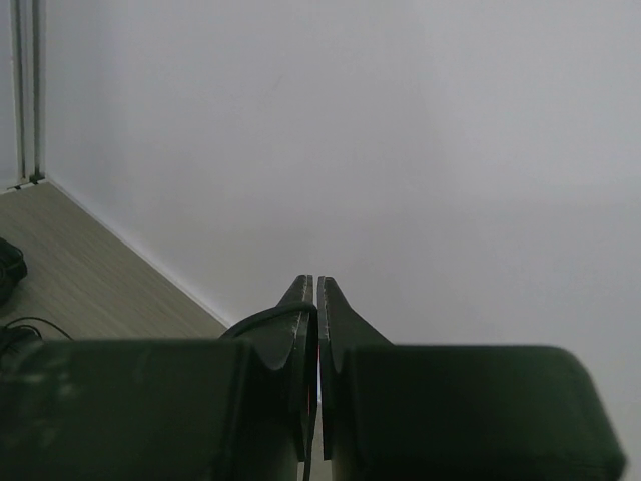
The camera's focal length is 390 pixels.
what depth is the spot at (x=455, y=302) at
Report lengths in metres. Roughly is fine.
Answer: 0.46 m, roughly.
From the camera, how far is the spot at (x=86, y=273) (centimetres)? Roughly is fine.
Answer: I'd say 60 cm.
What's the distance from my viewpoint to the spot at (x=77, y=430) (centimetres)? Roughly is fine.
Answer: That's 3 cm.
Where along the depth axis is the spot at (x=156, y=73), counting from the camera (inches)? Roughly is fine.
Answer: Maybe 20 in.
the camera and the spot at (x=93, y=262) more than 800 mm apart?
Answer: No
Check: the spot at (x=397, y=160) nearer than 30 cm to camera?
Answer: No
